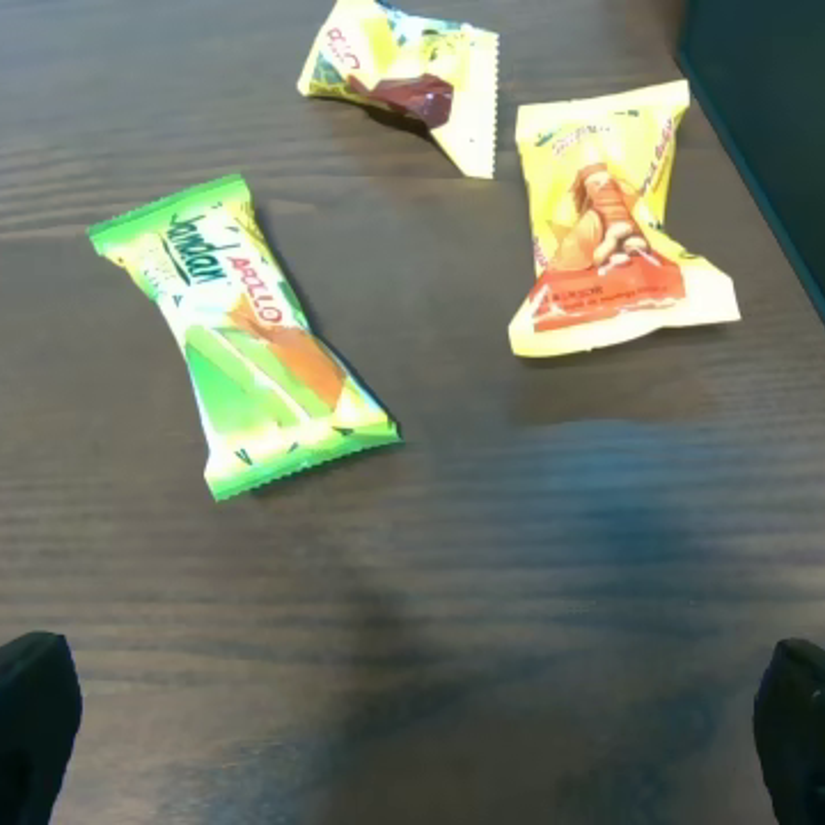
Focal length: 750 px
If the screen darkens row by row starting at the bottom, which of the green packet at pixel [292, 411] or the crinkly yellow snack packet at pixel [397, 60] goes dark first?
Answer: the green packet
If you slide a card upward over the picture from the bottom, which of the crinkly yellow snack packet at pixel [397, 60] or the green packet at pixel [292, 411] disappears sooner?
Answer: the green packet
